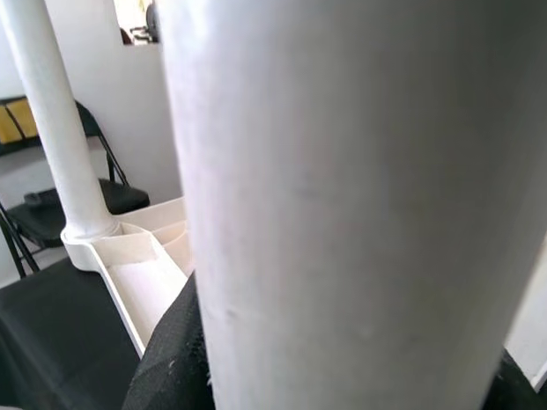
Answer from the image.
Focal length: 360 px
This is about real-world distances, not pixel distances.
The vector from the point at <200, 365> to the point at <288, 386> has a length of 1.6 centimeters.
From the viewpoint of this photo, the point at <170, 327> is 6.7 centimeters away.
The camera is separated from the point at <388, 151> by 4.5 centimeters.
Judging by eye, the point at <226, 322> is 6.0 centimeters from the camera.
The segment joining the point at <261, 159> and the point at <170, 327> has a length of 3.8 centimeters.
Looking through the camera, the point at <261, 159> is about 4.8 centimeters away.
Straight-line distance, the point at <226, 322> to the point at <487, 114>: 4.9 centimeters.
